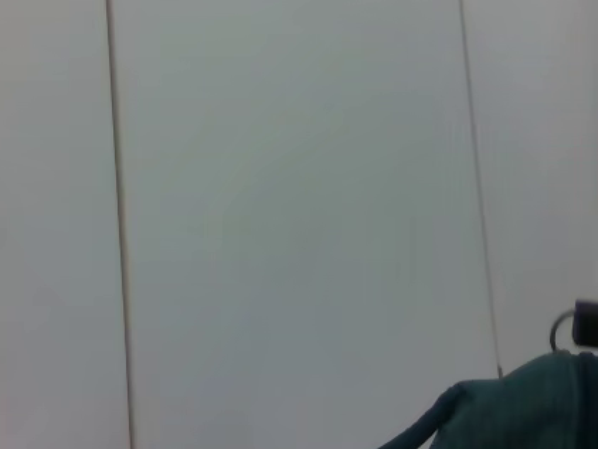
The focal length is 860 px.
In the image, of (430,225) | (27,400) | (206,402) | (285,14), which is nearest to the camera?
(27,400)

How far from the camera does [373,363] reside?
0.653 meters

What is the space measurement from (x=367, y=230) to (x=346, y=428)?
14.7 cm

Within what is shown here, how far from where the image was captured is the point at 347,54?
2.185 ft

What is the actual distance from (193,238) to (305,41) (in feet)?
0.606

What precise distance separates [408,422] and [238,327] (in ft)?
0.609

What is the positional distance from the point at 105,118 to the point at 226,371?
0.178 metres

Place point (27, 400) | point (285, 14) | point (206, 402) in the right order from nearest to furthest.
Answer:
point (27, 400) < point (206, 402) < point (285, 14)

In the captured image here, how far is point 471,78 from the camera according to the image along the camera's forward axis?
2.568 feet

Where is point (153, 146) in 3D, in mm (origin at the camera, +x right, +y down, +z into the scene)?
(-89, -48, 526)

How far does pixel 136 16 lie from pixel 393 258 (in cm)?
28.0

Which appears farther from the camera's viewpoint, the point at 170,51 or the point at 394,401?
the point at 394,401

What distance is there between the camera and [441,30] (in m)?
0.756

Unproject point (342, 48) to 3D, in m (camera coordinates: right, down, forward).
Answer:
(0.033, -0.135, 0.661)

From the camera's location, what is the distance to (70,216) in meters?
0.480

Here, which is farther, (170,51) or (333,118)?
(333,118)

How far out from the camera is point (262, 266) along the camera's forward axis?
583mm

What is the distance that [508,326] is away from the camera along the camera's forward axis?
784 millimetres

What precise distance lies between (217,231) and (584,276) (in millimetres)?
473

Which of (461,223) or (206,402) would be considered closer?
(206,402)

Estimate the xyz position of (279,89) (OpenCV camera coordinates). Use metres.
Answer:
(-0.013, -0.096, 0.609)

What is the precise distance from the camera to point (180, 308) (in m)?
0.530

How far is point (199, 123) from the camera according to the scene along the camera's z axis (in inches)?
21.77
